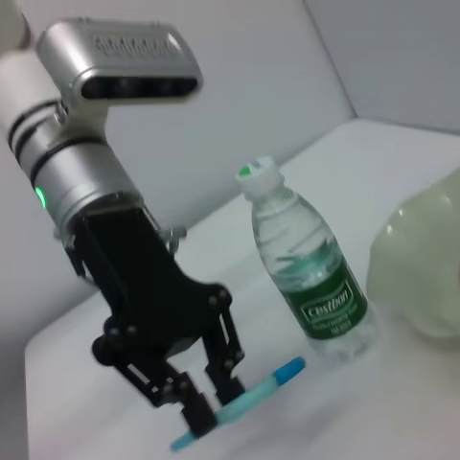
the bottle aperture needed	5.9 cm.
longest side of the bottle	18.1 cm.
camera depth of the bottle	43.5 cm.
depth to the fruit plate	48.8 cm.
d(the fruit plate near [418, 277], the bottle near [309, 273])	11.0 cm.
